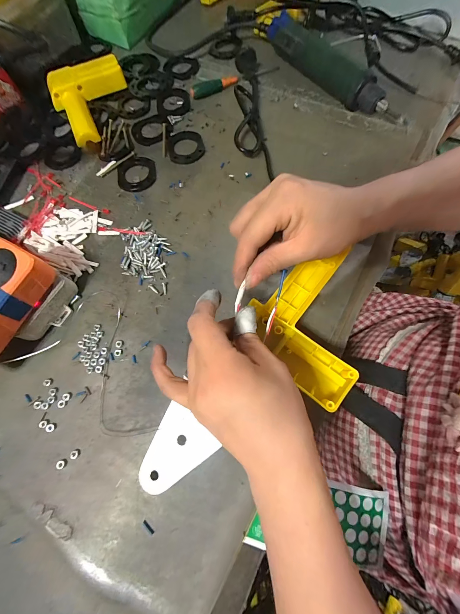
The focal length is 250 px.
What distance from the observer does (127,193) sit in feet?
1.102

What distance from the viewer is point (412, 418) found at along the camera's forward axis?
0.691 feet

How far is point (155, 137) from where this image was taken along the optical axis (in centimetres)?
36.4

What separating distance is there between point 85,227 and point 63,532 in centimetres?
31.2

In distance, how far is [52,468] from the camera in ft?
0.766

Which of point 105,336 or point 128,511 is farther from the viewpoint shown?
point 105,336

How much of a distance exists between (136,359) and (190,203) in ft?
0.669

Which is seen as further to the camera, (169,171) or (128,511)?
(169,171)

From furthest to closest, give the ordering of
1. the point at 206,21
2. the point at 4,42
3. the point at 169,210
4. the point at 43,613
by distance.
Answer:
the point at 206,21
the point at 4,42
the point at 169,210
the point at 43,613

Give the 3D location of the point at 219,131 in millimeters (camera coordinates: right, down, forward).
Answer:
(-15, -257, 369)

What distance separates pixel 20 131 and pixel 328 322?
0.519m

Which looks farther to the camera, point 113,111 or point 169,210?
point 113,111

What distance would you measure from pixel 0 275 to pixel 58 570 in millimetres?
252

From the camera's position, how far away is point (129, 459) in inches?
9.06

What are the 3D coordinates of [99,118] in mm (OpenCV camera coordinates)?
(-202, -292, 391)

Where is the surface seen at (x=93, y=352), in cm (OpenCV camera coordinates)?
(-14.3, 4.7, 26.5)

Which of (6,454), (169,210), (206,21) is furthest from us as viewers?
(206,21)

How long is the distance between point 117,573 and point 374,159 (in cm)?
52.1

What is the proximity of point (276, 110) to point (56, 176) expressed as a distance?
1.088 ft

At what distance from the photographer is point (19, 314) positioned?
23.8cm

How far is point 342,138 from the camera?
353 mm

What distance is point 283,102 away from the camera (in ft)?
1.246

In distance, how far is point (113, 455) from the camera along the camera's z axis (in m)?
0.233
